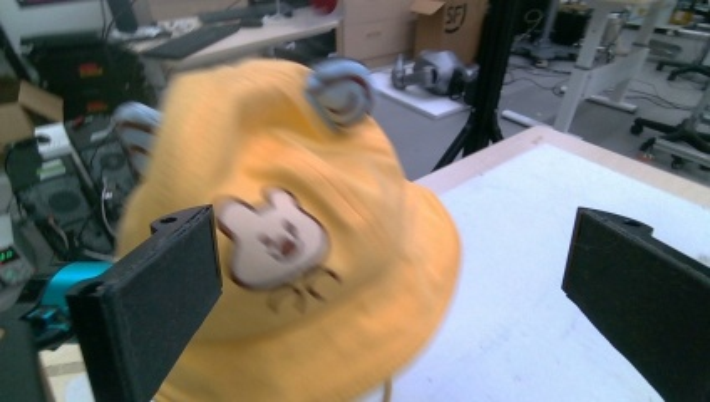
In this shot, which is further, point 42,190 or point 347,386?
point 42,190

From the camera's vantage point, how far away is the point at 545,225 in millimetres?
504

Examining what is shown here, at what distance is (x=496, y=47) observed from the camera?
136.9cm

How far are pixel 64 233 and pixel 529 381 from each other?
1447 millimetres

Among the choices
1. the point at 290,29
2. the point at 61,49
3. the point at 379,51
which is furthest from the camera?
the point at 379,51

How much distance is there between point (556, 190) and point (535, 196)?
4.5cm

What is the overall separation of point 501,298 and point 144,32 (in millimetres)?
1551

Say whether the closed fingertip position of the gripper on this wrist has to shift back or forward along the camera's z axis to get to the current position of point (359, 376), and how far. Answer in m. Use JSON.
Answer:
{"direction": "forward", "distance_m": 0.043}

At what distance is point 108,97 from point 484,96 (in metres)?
2.23

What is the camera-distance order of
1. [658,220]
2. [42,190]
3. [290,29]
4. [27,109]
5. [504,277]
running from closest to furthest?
1. [504,277]
2. [658,220]
3. [42,190]
4. [290,29]
5. [27,109]

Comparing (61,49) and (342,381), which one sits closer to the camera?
(342,381)

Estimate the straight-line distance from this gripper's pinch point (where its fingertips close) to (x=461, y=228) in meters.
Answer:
0.41

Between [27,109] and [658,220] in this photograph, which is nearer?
[658,220]

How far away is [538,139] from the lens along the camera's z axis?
2.447 ft

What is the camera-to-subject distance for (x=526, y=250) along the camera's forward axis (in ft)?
1.53

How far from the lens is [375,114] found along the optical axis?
232.7 cm

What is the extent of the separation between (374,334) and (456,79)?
8.179ft

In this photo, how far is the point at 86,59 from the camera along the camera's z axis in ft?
6.93

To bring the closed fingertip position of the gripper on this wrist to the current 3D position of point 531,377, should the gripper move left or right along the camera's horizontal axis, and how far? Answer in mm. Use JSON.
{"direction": "right", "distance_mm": 154}

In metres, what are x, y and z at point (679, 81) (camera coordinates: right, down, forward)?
(2.459, -0.911, 2.742)

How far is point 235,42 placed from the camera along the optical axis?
51.39 inches

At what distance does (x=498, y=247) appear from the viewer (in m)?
0.47

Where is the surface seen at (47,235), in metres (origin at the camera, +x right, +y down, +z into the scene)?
(-1.015, 0.113, 1.189)

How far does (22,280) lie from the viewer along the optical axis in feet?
4.11

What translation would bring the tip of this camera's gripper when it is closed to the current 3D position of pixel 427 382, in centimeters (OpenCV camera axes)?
(5.7, 15.8, 21.7)

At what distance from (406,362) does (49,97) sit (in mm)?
2647

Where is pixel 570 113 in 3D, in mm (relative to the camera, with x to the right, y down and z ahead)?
(1164, -477, 1956)
